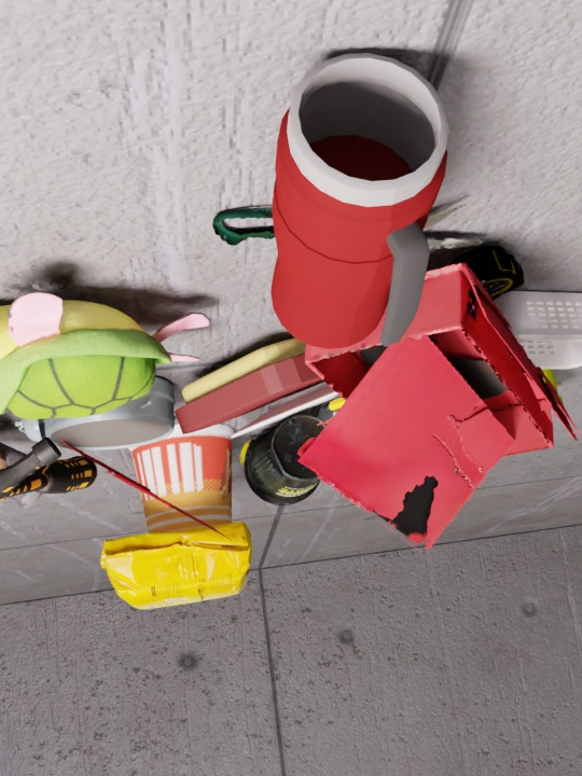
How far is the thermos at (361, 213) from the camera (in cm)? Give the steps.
Opposite edges: (368, 54), (348, 347)
Physical size across the line of sight ≈ 16.5 cm
Apparent size = √((368 - 348)² + (347 - 54)²) = 294 px
Focal length ≈ 990 px
Distance from the camera = focal length × physical size / apparent size = 990 × 16.5 / 294 = 55.6 cm
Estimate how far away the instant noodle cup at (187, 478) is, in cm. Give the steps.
Opposite edges: (182, 434), (182, 529)
Physical size across the line of sight ≈ 11.2 cm
Apparent size = 529 - 434 = 95 px
Distance from the camera = focal length × physical size / apparent size = 990 × 11.2 / 95 = 116.7 cm
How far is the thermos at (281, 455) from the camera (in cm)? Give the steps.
Opposite edges: (289, 417), (289, 505)
Physical size across the line of sight ≈ 10.0 cm
Apparent size = 505 - 417 = 88 px
Distance from the camera = focal length × physical size / apparent size = 990 × 10.0 / 88 = 112.5 cm
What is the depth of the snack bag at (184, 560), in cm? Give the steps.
Opposite edges: (100, 565), (251, 544)
Physical size across the line of sight ≈ 17.4 cm
Apparent size = √((251 - 100)² + (565 - 544)²) = 152 px
Distance from the camera = focal length × physical size / apparent size = 990 × 17.4 / 152 = 113.3 cm
